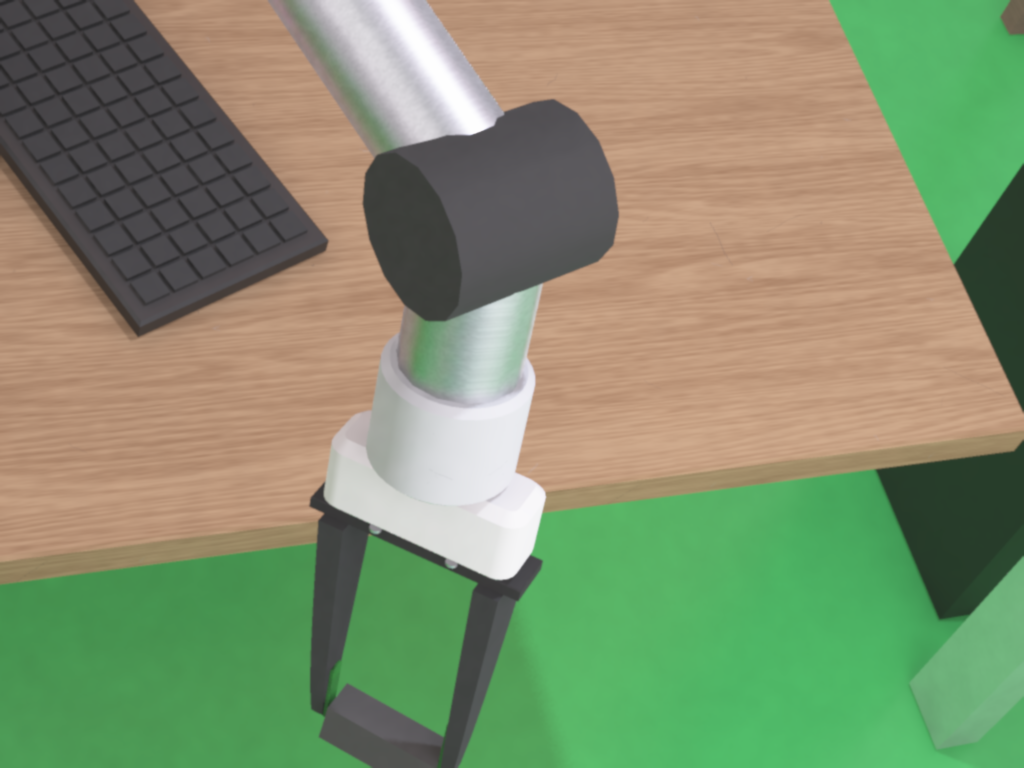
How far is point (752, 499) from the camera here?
2.25 m

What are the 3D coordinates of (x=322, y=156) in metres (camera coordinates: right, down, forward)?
(-0.115, -0.138, 1.278)

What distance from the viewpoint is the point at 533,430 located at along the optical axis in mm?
1203

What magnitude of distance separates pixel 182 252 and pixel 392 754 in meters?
0.40

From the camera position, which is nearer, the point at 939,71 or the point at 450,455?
the point at 450,455

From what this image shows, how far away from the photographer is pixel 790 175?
136.6 cm

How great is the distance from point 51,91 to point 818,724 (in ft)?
3.84

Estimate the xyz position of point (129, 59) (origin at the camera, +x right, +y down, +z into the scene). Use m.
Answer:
(-0.230, -0.195, 1.261)

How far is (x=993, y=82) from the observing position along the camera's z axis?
106.70 inches

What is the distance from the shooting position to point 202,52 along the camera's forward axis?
130.1 centimetres

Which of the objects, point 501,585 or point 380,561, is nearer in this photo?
point 501,585

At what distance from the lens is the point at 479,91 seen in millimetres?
738

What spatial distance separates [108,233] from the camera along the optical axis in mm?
1185

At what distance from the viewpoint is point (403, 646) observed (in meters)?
2.04

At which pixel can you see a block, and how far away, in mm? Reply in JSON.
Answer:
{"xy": [378, 733], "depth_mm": 902}

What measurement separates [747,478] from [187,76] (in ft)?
1.36

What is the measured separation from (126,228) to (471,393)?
0.48m
